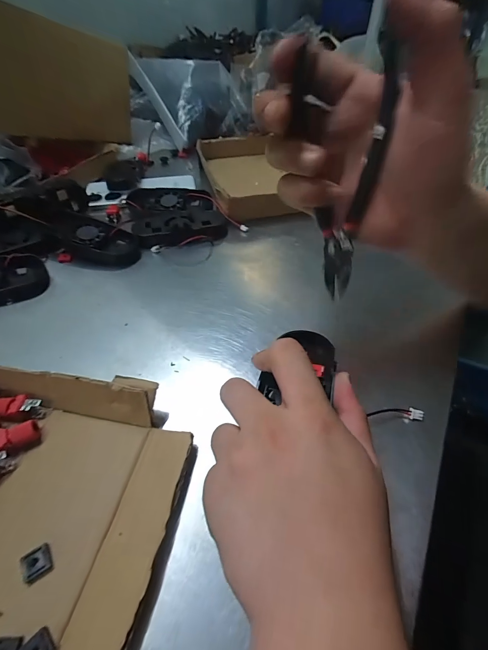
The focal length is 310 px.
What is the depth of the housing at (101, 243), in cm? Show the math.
Opposite edges: (51, 224), (140, 257)
Physical span ≈ 11.0 cm
Apparent span = √((140 − 51)² + (257 − 224)²) = 95 px
Depth = focal length × physical span / apparent span = 310 × 11.0 / 95 = 35.9 cm
